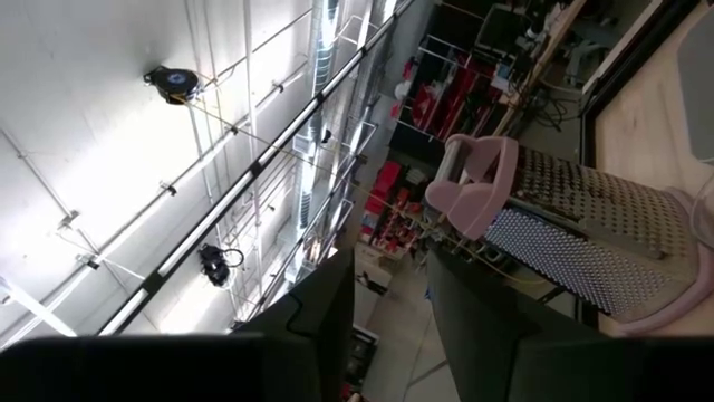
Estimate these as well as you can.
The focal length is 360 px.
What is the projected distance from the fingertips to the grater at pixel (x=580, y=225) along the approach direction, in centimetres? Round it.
20

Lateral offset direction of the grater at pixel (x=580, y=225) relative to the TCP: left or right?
right

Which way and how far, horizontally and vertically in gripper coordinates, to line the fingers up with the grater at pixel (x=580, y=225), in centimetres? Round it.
19 to the right, then 7 down

